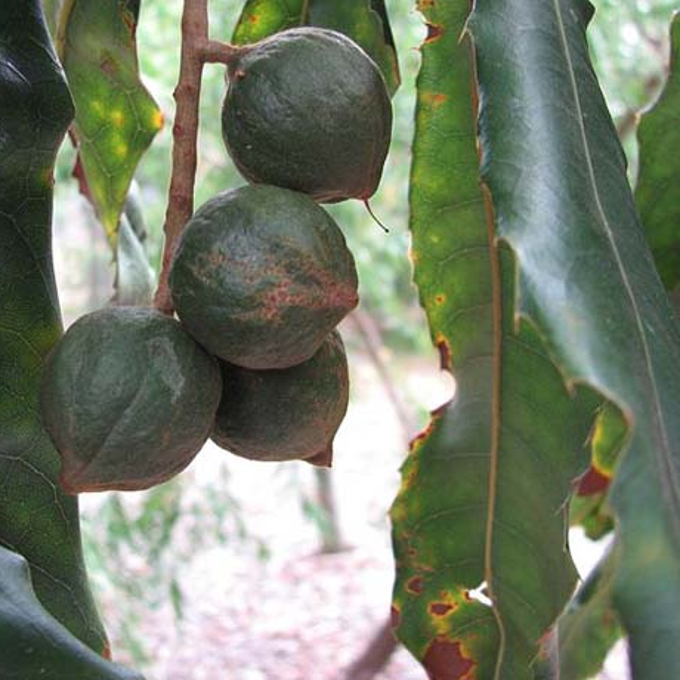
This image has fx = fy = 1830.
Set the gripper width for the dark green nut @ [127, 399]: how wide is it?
~3.0 cm

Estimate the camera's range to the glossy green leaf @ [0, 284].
~32.0 cm

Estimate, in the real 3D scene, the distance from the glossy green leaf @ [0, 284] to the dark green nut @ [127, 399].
~3.4 cm

